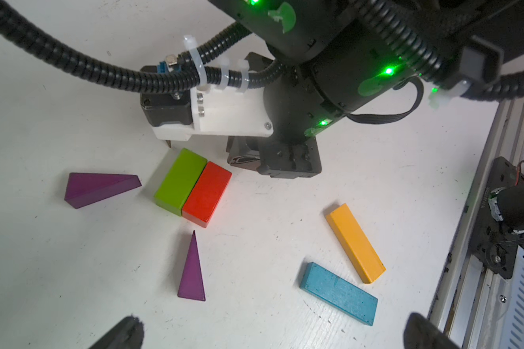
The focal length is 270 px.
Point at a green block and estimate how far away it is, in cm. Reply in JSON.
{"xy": [179, 182], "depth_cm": 27.8}
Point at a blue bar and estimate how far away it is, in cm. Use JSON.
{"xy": [332, 288], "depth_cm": 29.8}
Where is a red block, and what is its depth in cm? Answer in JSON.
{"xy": [208, 190], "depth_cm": 28.3}
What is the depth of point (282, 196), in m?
0.34
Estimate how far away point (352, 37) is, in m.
0.14
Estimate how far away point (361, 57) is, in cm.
14.3
